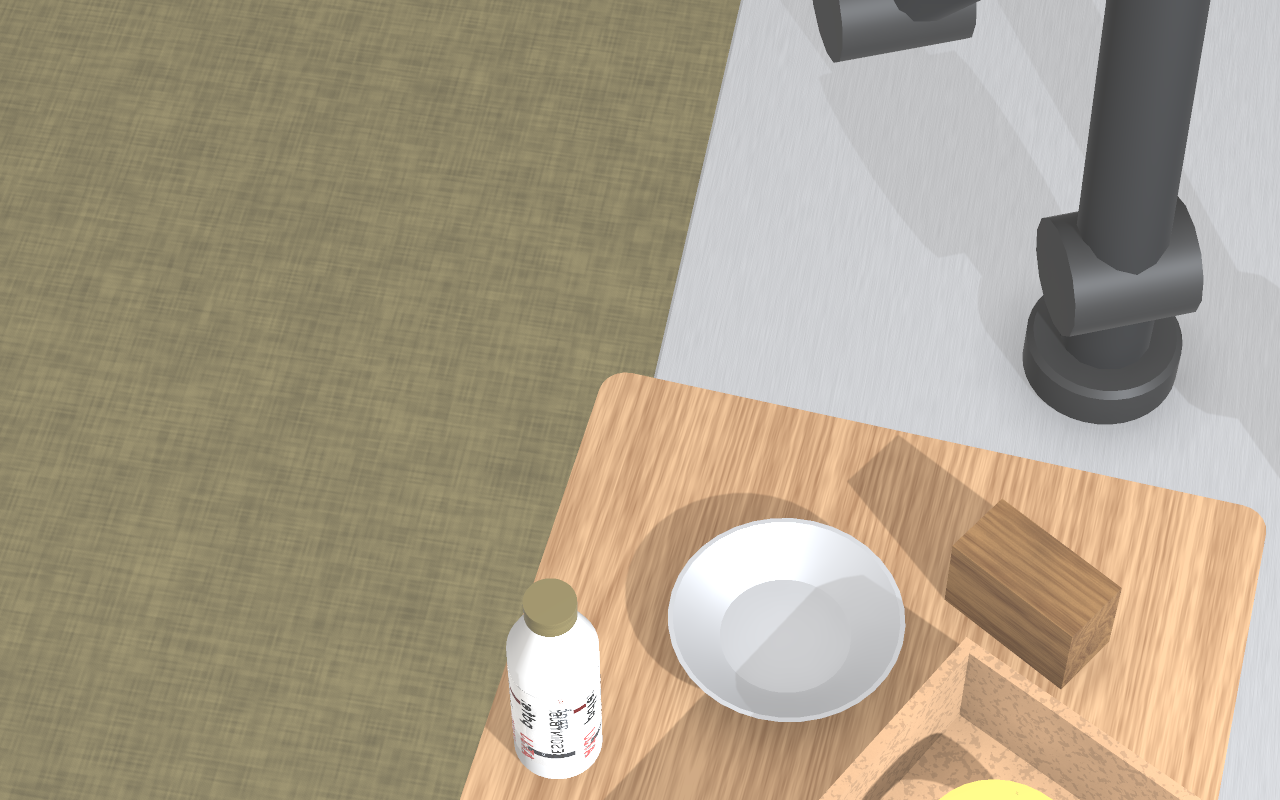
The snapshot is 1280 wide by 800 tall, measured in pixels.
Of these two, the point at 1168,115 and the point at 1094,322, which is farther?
the point at 1094,322

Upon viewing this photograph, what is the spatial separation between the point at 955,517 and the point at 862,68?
37.1cm

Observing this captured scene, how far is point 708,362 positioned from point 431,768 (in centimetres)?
86.8

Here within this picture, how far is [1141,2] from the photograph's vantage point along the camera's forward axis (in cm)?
165.6

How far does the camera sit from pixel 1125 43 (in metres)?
1.684

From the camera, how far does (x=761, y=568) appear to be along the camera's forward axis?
1.850 m

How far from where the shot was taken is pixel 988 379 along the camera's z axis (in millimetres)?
1941

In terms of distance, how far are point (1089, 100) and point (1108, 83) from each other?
360 mm

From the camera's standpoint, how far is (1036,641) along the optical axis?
1.795 meters

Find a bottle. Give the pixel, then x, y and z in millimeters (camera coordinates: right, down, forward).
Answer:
(554,683), at (-48, 158, 1687)

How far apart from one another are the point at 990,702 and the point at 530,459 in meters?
1.185

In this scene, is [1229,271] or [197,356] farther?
[197,356]

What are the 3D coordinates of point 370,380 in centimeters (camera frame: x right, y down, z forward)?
(-26.2, -1.9, 295.3)

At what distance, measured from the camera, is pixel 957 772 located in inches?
69.89

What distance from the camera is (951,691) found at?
1.754 metres

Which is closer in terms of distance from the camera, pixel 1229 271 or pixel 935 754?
pixel 935 754

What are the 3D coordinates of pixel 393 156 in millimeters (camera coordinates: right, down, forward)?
(-253, -250, 3115)

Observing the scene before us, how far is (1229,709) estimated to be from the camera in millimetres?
1801
